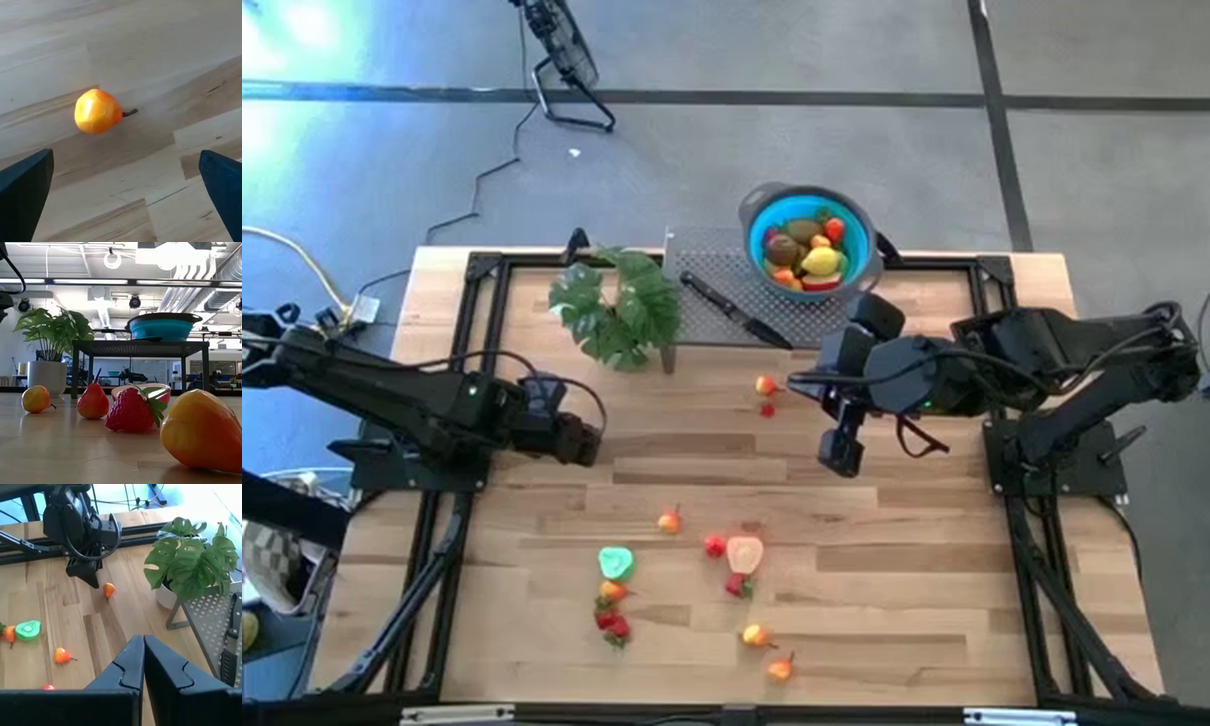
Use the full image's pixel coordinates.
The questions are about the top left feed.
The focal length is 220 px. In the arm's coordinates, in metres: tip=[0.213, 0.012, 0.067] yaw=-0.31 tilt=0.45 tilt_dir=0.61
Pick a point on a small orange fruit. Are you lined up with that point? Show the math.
Small orange fruit: at (98, 111)
Where the gripper would land: (95, 146)
Offset right in the picture ≈ -0.003 m
Offset up in the picture ≈ 0.026 m
Picture right, in the arm's axes = (cos(yaw), sin(yaw)) = (cos(-0.31), sin(-0.31)) = (0.952, -0.305)
Picture up, in the arm's axes = (-sin(yaw), cos(yaw)) = (0.305, 0.952)
Move = offset right × picture right + offset up × picture up = -0.003 × (0.952, -0.305) + 0.026 × (0.305, 0.952) = (0.005, 0.026) m
Goal = tip + move = (0.213, 0.012) + (0.005, 0.026) = (0.218, 0.038) m
Length of the move = √(0.005² + 0.026²) = 0.026 m
Lined up (within 0.02 m)? 0.026 ≥ 0.02, so no
